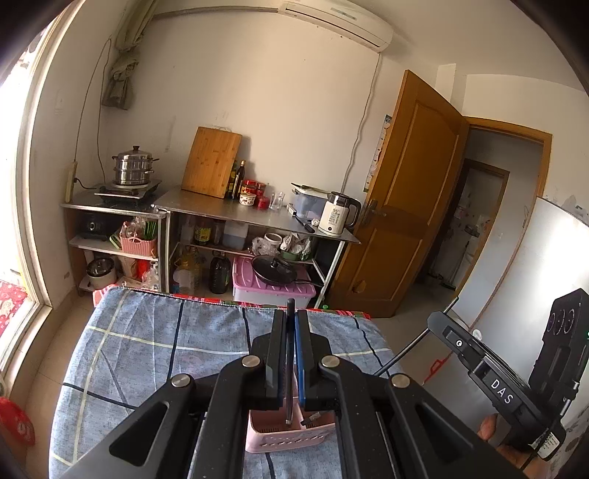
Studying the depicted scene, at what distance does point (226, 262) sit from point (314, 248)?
662 millimetres

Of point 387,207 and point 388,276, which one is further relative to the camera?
point 388,276

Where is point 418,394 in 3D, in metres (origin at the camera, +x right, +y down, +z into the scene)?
(0.042, 0.046, 0.057)

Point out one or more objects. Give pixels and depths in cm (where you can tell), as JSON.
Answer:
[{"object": "wooden door", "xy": [412, 206], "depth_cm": 144.6}, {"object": "black chopstick", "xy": [289, 398]}, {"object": "metal shelf", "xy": [258, 217], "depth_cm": 125.6}, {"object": "white fridge", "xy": [545, 265]}, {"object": "blue checked tablecloth", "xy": [147, 350], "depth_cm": 36.1}, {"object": "pink utensil caddy", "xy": [265, 439], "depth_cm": 23.1}]

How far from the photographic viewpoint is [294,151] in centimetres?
145.0

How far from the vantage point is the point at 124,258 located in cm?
124.6

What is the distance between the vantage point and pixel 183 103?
111.1 cm

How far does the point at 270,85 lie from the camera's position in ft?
3.90

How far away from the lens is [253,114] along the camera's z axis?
4.171 feet

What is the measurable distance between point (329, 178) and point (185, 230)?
3.550 feet

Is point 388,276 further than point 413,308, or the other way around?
point 413,308

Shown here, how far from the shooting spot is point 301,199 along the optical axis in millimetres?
1423

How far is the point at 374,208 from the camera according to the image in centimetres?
138.6

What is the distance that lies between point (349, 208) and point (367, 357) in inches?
36.43

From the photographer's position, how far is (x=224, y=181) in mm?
1366

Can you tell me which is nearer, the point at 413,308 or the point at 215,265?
the point at 215,265

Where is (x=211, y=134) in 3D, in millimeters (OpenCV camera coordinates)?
(-521, -801, 1243)

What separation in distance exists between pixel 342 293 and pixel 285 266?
20.37 inches
